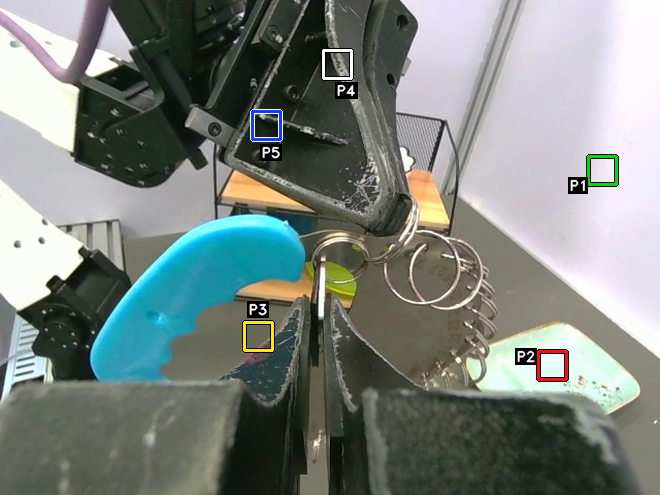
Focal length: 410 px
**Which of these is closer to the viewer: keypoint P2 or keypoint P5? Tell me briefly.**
Going with keypoint P5.

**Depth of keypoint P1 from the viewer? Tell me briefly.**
It's about 666 mm away.

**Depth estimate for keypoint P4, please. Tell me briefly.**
146 mm, roughly.

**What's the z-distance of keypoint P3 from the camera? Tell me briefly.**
The camera is 539 mm from keypoint P3.

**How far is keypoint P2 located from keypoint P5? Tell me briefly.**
Roughly 548 mm in a straight line.

